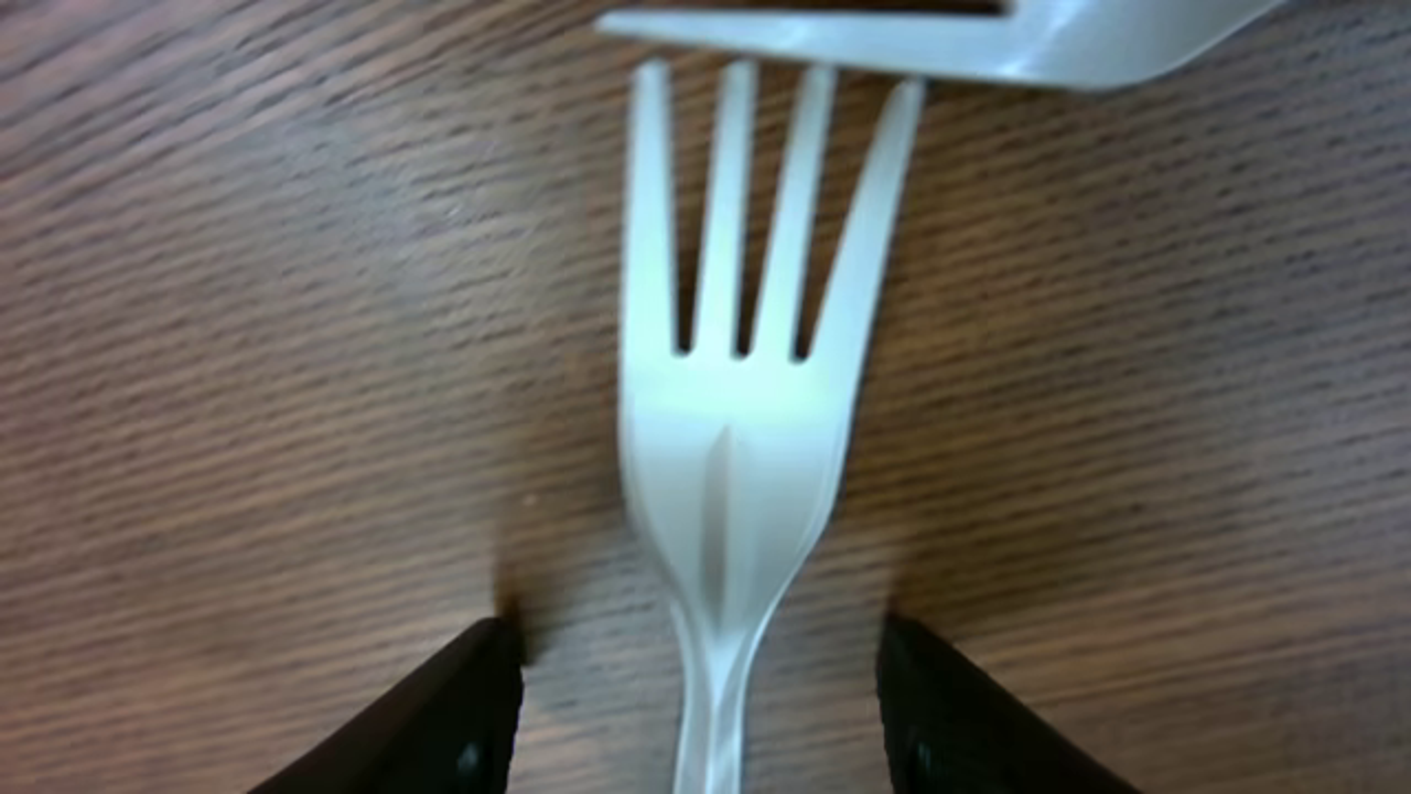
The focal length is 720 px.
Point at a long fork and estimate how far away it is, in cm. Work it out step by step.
Pixel: (733, 420)
Edges: (620, 413), (847, 442)
Size in pixels = √((847 − 620)² + (442 − 413)²) = 229 px
Actual size ≈ 2.7 cm
Depth = focal length × actual size ÷ size in pixels = 720 × 2.7 ÷ 229 = 8.5 cm
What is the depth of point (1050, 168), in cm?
7.4
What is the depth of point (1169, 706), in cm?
10.1
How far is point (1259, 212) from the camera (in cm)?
7.5
